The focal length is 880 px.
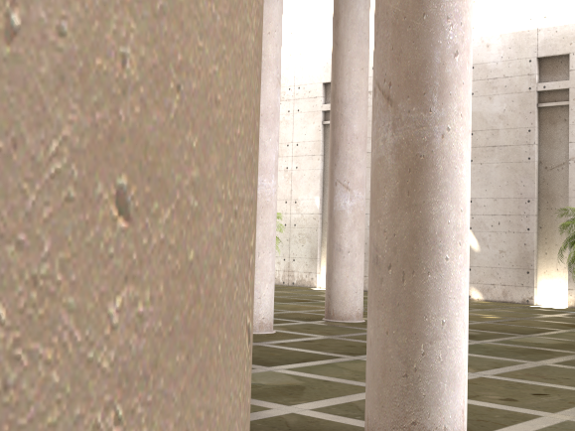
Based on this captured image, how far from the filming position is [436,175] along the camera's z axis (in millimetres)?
6878

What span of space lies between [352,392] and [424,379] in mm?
2942

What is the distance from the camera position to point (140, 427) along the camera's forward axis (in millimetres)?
898

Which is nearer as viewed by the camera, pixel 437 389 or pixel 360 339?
pixel 437 389

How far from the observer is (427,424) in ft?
22.4

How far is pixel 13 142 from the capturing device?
0.81 metres

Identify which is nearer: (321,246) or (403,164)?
(403,164)

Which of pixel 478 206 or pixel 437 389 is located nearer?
pixel 437 389

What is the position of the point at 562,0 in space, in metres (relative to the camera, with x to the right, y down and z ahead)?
(8.10, -6.35, 26.23)

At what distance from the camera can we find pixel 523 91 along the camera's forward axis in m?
26.9

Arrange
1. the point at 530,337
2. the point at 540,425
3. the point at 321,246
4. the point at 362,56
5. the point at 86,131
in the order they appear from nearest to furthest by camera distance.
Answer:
the point at 86,131, the point at 540,425, the point at 530,337, the point at 362,56, the point at 321,246

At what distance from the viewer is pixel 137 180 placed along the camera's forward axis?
35.1 inches

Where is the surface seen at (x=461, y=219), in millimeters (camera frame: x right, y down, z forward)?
(1353, 31, 6979)

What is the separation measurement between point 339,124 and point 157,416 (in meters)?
17.7

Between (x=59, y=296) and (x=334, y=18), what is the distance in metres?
18.5

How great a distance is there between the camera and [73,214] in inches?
33.3

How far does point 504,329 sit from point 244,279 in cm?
1776

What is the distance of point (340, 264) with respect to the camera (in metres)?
18.4

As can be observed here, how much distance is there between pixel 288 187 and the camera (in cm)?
3251

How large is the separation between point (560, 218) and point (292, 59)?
11.7m

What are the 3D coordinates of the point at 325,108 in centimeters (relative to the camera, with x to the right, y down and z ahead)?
(135, -384, 3160)

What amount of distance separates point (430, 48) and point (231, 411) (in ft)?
20.2

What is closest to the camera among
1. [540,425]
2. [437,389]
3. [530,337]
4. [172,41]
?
[172,41]
